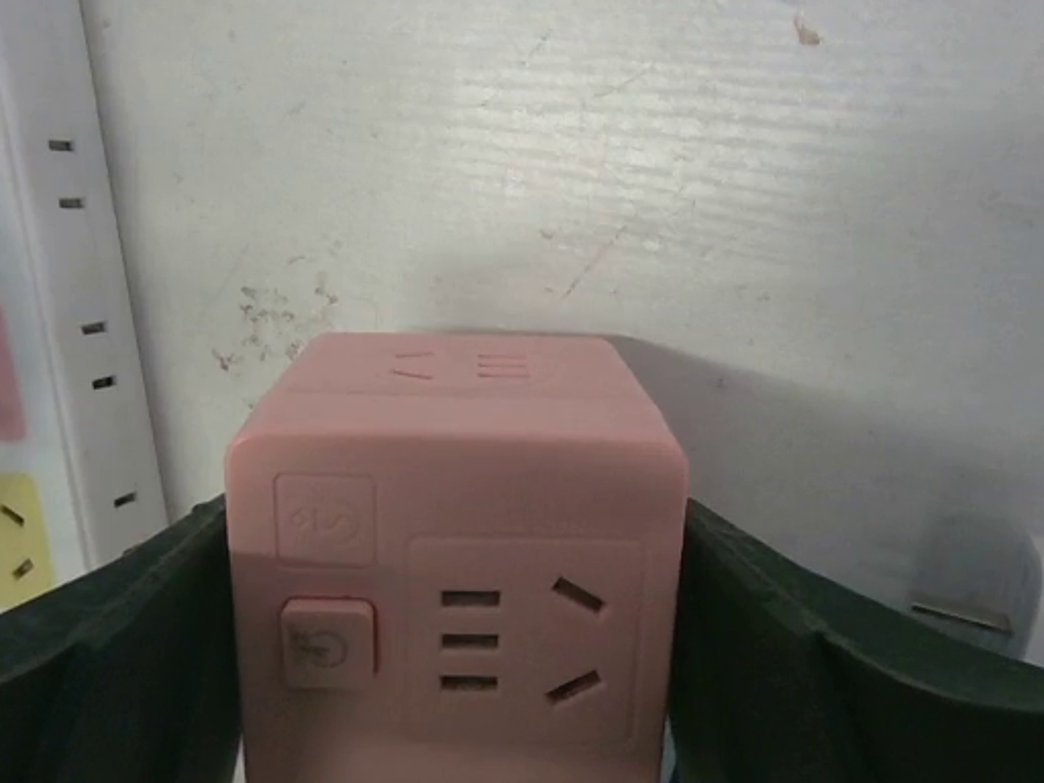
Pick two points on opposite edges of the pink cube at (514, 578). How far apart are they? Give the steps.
True size ≈ 5.7 cm
Edge pixels: (233, 574), (675, 581)
Apparent size = √((675 - 233)² + (581 - 574)²) = 442 px
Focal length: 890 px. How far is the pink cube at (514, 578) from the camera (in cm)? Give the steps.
Distance = focal length × true size / apparent size = 890 × 5.7 / 442 = 11.5 cm
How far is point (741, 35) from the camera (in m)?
0.16
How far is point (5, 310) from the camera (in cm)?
19.7
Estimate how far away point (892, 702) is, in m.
0.07
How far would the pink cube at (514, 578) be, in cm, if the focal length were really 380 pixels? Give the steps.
Distance = focal length × true size / apparent size = 380 × 5.7 / 442 = 4.9 cm
